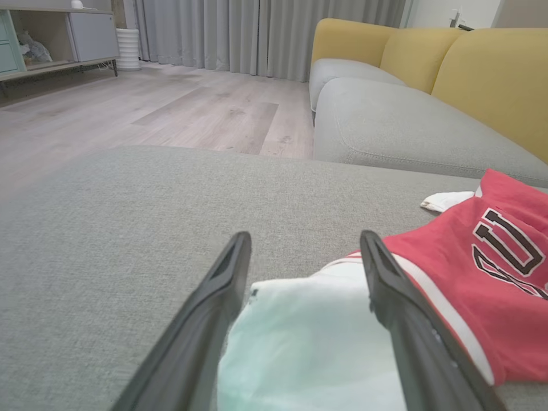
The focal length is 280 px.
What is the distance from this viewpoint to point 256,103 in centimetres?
223.9

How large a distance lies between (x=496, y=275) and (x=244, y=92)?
2631 mm

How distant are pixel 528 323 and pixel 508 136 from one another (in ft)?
3.20

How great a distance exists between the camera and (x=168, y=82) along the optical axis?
2.58m

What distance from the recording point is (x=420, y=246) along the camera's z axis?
0.16m

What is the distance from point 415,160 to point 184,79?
273.2cm

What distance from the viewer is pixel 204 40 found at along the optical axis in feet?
10.99

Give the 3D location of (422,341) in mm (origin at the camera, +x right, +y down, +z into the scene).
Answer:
(35, 32, 60)

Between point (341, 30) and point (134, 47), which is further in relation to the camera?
point (134, 47)

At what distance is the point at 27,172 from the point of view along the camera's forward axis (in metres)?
1.07

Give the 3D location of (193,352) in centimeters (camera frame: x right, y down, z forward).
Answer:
(-1.8, 3.3, 6.3)

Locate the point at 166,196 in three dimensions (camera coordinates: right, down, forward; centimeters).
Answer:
(-10.7, -0.9, 29.3)

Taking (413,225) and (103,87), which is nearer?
(413,225)

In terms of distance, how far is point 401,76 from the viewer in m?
1.88

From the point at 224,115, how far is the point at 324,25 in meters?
1.45

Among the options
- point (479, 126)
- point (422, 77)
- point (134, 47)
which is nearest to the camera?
point (479, 126)

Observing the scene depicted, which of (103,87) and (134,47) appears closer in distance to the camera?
(103,87)

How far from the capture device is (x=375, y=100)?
909mm

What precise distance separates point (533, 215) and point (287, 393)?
9.94 inches

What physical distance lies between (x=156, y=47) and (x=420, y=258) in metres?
4.04

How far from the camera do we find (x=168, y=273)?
0.20m

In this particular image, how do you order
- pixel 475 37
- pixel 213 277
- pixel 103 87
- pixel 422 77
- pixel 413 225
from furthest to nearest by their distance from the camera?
pixel 103 87, pixel 422 77, pixel 475 37, pixel 413 225, pixel 213 277

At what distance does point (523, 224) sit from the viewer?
188 mm
